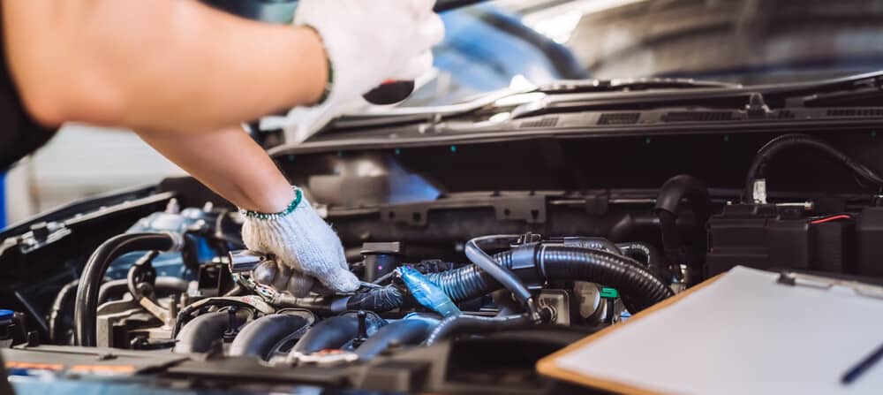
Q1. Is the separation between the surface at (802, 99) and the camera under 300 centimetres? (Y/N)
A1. Y.

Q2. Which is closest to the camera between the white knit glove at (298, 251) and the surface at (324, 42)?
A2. The surface at (324, 42) is in front.

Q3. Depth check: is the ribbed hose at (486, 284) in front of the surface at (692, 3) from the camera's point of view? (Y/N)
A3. Y.

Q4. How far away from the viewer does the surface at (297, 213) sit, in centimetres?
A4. It's roughly 114.4 centimetres from the lens.

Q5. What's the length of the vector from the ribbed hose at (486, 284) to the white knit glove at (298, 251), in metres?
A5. roughly 0.213 metres

